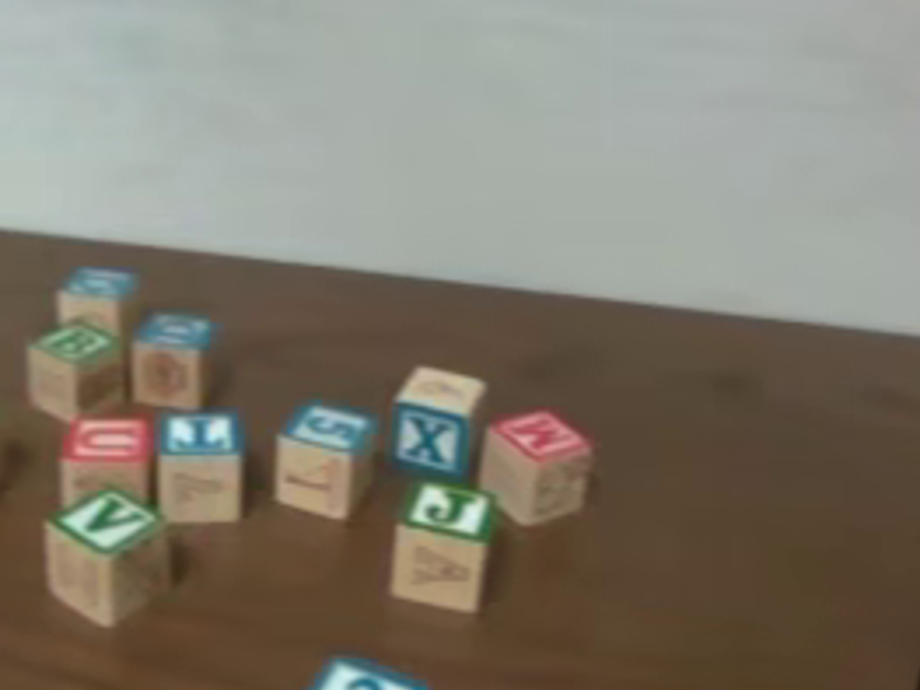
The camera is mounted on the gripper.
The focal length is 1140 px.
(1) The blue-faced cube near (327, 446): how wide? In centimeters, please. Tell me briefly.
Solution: The width of the blue-faced cube near (327, 446) is 3.6 centimeters.
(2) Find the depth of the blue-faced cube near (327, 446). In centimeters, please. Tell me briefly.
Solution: The distance from the camera to the blue-faced cube near (327, 446) is 42.3 centimeters.
